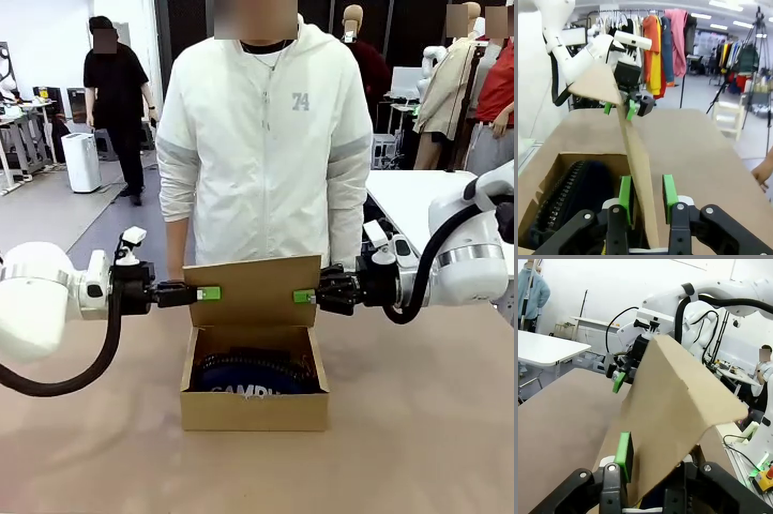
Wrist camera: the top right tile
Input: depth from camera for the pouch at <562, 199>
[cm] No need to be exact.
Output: About 23 cm.
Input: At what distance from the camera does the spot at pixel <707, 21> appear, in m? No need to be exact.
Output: About 5.32 m.
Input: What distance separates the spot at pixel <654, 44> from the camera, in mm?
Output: About 1587 mm.
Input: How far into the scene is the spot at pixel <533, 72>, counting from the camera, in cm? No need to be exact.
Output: About 149 cm.
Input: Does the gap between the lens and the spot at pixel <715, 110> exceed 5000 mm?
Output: No.
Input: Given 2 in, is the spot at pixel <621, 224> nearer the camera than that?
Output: No.
